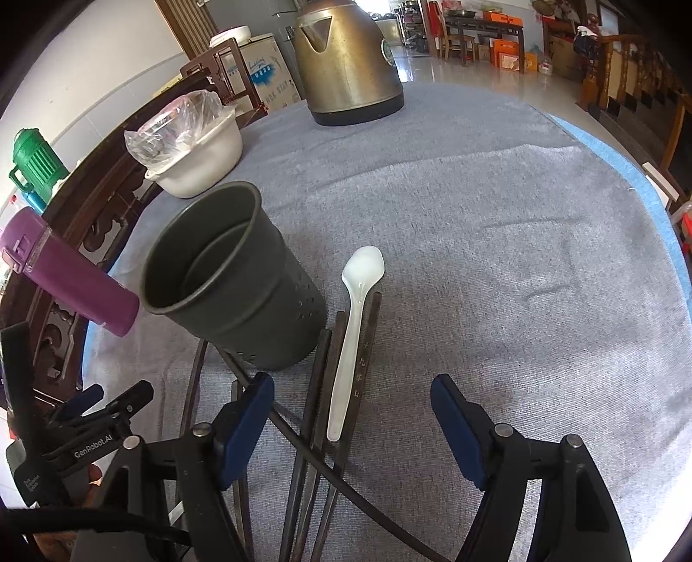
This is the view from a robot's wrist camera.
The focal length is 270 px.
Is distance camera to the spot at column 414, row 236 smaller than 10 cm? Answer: No.
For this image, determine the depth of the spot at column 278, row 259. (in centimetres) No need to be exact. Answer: 13
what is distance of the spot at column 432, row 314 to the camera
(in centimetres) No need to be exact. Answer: 17
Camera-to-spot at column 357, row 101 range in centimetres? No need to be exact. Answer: 30
